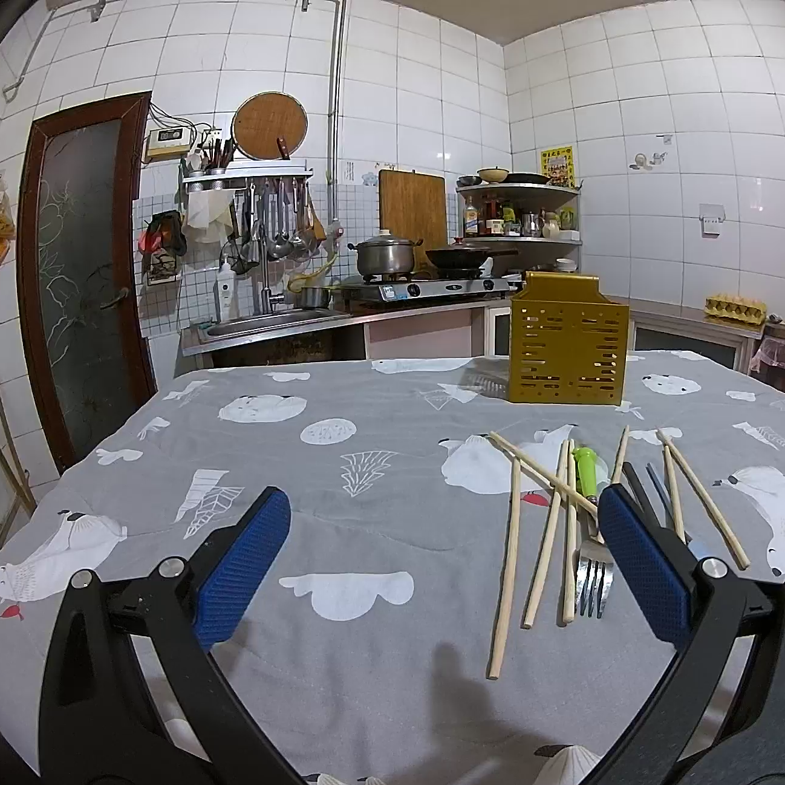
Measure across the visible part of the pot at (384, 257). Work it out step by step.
True span ≈ 24.2 cm
Edge pixels: (356, 260), (413, 254)
Apparent span = √((413 - 356)² + (260 - 254)²) = 57 px
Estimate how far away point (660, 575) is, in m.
0.065
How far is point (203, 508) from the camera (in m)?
0.249
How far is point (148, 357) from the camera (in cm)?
123.3
